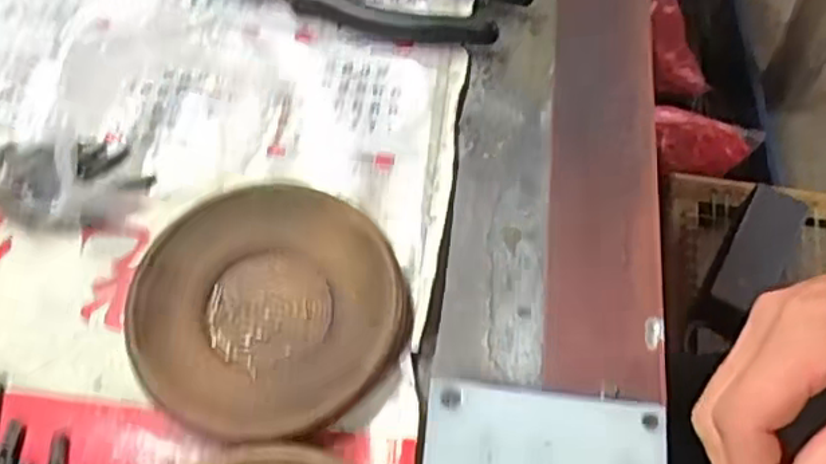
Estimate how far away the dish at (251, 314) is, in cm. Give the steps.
Opposite edges: (124, 312), (412, 312)
Actual size ≈ 12.2 cm
Apparent size = 412 - 124 = 288 px
Focal length ≈ 810 px
Distance from the camera = focal length * actual size / apparent size = 810 * 12.2 / 288 = 34.3 cm
